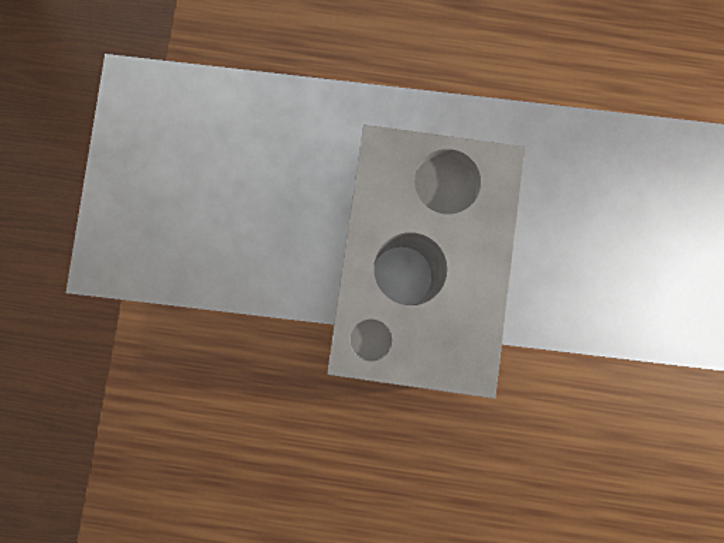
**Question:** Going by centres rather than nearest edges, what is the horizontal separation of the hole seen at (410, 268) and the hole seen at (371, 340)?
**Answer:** about 5.4cm

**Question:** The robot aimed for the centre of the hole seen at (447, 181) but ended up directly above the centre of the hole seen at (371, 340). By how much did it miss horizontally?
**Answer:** about 11.9cm

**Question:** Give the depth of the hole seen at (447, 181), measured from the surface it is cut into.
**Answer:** about 1.6cm

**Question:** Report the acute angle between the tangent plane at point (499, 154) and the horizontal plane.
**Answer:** about 0 deg

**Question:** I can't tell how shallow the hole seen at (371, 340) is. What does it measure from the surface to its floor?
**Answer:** about 1.0cm

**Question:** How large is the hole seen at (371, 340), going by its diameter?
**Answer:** about 2.8cm

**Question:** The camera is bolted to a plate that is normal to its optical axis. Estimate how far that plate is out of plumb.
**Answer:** about 85 deg

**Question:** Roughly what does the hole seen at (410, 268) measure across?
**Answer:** about 4.9cm

